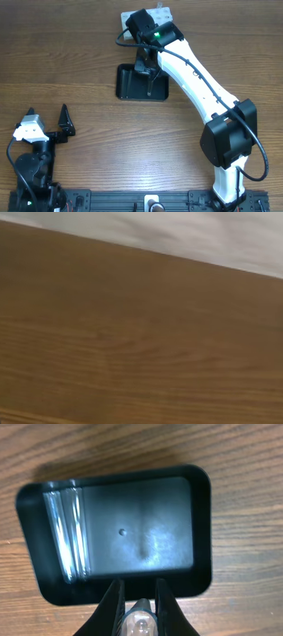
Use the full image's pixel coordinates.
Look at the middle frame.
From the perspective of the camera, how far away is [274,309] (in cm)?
52.3

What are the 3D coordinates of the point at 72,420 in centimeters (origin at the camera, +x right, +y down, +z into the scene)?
(-5.7, 8.6, 31.7)

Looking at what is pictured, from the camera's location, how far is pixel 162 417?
33.1 cm

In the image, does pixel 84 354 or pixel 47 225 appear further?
pixel 47 225

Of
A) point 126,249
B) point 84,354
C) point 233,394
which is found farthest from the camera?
point 126,249

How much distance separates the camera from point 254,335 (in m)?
0.459

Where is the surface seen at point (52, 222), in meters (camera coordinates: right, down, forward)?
(-0.152, -0.165, 0.641)

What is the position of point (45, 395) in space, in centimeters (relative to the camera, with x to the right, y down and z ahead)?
(-8.4, 6.8, 33.8)

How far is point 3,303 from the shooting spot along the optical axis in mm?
447

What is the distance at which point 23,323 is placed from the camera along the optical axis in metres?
0.419

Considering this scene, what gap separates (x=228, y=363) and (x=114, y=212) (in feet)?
1.106

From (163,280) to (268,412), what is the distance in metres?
0.267

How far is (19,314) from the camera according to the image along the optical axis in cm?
43.3

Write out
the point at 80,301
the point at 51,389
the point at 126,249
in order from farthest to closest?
the point at 126,249 → the point at 80,301 → the point at 51,389

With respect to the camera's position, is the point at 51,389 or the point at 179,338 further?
the point at 179,338

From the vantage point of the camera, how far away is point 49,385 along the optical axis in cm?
34.7

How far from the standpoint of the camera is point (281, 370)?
40.7 cm

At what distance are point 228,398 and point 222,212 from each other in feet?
1.102

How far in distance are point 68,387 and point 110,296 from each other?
0.174 metres

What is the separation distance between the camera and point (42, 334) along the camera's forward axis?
1.340ft

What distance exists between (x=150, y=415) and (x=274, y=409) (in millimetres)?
125

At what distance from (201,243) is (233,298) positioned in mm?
130

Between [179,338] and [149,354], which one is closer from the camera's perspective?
[149,354]
